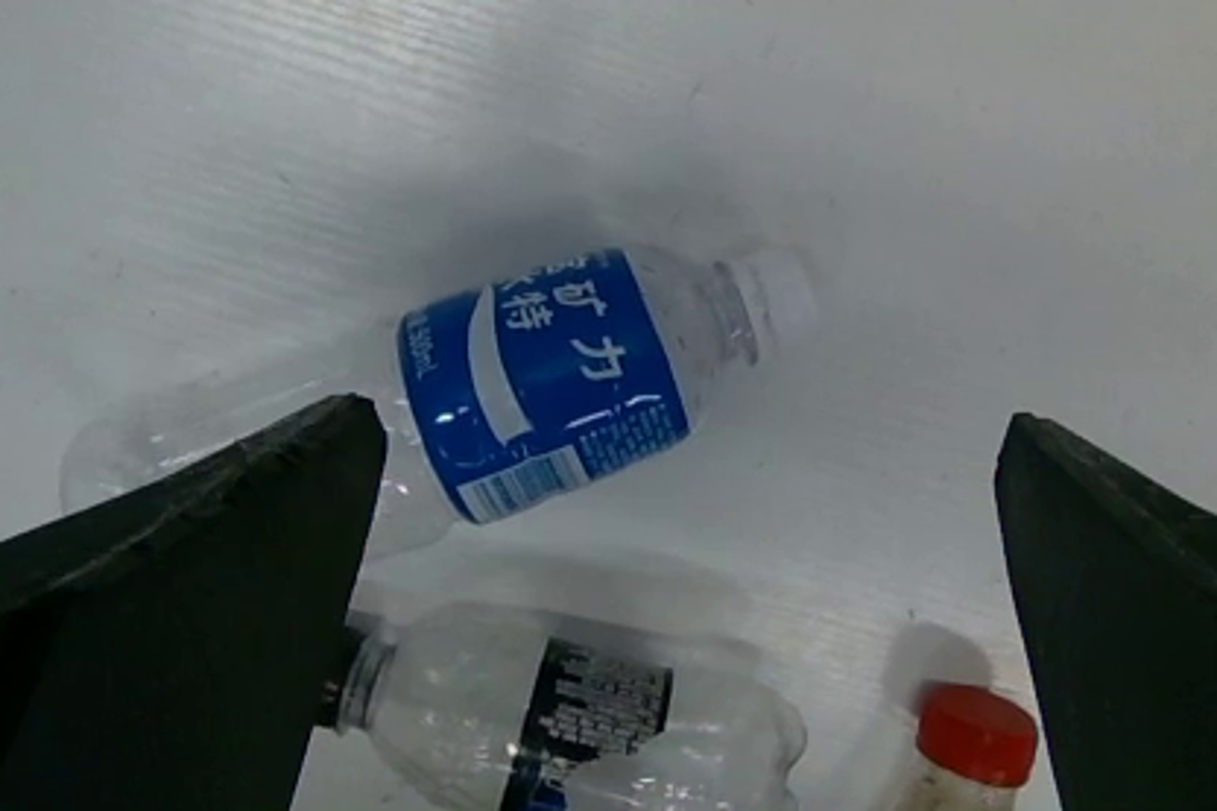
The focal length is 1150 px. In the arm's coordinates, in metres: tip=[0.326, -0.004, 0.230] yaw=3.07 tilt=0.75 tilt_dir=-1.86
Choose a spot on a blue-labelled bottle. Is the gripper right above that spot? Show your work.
Blue-labelled bottle: at (566, 373)
Spot straight below the gripper: (588, 265)
Offset right in the image: about -0.008 m
Offset up in the image: about -0.026 m
Image right, in the arm's axes = (cos(yaw), sin(yaw)) = (cos(3.07), sin(3.07)) = (-0.997, 0.072)
Image up, in the arm's axes = (-sin(yaw), cos(yaw)) = (-0.072, -0.997)
Move = offset right * image right + offset up * image up = -0.008 * (-0.997, 0.072) + (-0.026) * (-0.072, -0.997) = (0.010, 0.025) m
Target = tip + move = (0.326, -0.004) + (0.010, 0.025) = (0.336, 0.021) m
Length of the move = sqrt(0.010^2 + 0.025^2) = 0.027 m
Lined up (within 0.02 m)? 0.027 >= 0.02, so no
